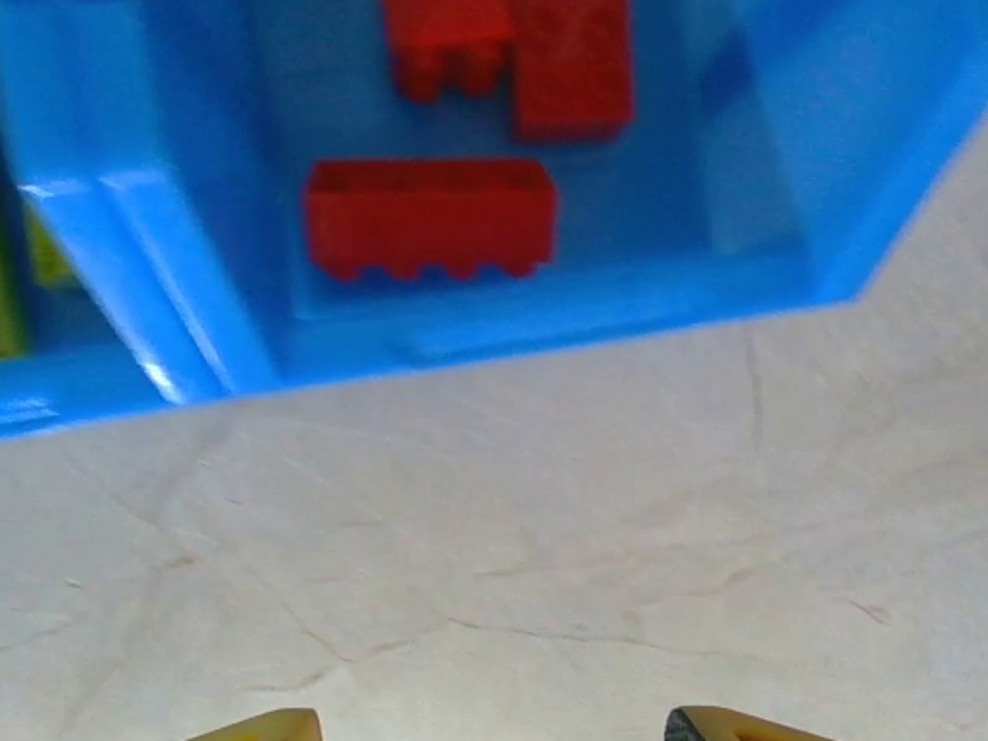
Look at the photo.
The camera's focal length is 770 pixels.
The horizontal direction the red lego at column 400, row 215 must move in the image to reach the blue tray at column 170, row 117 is left.
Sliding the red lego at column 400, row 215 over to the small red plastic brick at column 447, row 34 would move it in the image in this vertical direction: up.
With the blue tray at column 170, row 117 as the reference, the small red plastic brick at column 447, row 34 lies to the right in the picture.
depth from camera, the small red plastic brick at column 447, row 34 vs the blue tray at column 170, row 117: farther
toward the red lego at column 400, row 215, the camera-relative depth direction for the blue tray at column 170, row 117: farther
